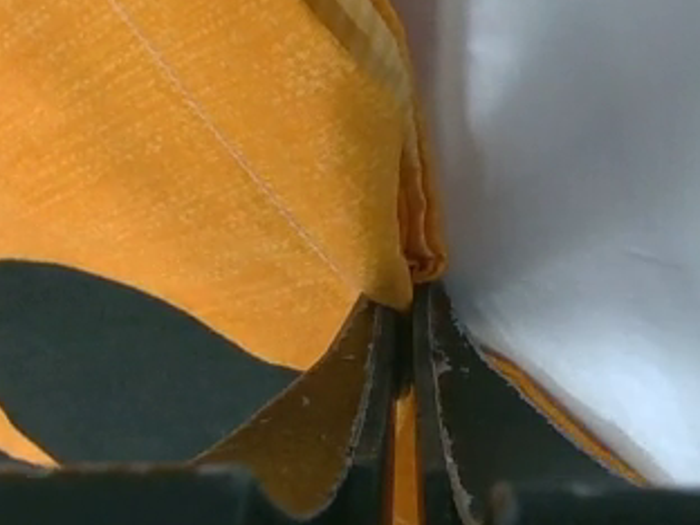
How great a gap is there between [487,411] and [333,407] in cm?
1.6

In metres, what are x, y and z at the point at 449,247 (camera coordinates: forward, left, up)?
(0.135, -0.016, 0.002)

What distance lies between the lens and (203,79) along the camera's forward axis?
13.4cm

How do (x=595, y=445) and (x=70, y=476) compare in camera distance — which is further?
(x=595, y=445)

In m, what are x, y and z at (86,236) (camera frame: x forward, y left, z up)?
(0.178, 0.051, 0.005)

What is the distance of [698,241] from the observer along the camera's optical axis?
0.370 ft

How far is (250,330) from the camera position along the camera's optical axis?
0.171 meters

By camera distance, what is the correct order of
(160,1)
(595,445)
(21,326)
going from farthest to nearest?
(21,326), (595,445), (160,1)

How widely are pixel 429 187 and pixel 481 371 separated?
0.034m

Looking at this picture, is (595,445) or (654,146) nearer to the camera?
(654,146)

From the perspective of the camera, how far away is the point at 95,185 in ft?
0.537

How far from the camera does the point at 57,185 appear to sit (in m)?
0.170

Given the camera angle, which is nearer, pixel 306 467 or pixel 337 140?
pixel 306 467

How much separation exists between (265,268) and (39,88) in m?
0.050

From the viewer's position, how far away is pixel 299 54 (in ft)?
0.394

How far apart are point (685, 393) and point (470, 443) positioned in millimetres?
64

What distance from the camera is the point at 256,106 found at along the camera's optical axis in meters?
0.131

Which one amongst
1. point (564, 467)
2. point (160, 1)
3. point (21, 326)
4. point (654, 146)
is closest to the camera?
point (564, 467)

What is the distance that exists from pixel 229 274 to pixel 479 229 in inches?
2.06

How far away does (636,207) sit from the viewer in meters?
0.114

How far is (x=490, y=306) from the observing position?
14.0 cm

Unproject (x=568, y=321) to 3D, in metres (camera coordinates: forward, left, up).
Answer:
(0.134, -0.034, -0.009)

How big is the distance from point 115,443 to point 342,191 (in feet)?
0.401
